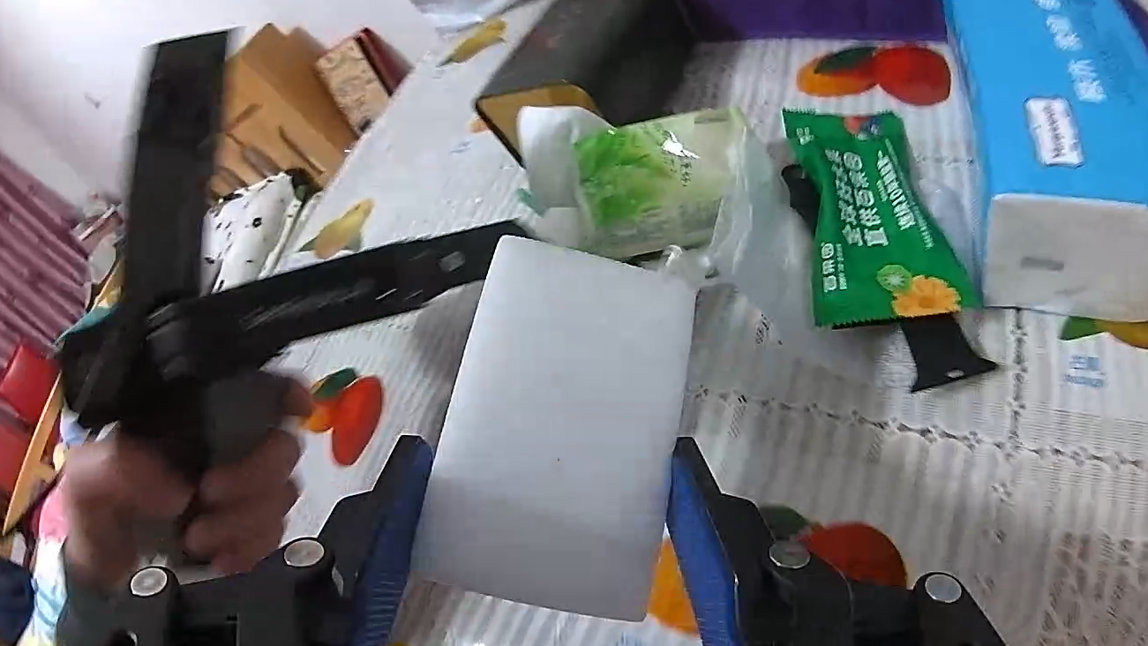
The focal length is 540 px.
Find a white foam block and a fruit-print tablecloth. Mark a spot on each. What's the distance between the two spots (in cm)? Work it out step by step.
White foam block: at (562, 416), depth: about 11.2 cm
Fruit-print tablecloth: at (977, 504), depth: about 11.3 cm
Offset across the image: about 12.5 cm
Depth offset = 11.3 - 11.2 = 0.1 cm
Straight-line distance = sqrt(offset across the image^2 + depth offset^2) = sqrt(12.5^2 + 0.1^2) = 12.5 cm
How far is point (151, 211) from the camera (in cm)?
12.7
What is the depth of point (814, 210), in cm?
19.7
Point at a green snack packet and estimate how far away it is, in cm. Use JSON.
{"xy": [871, 221], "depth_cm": 16.7}
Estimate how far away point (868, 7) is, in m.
0.21
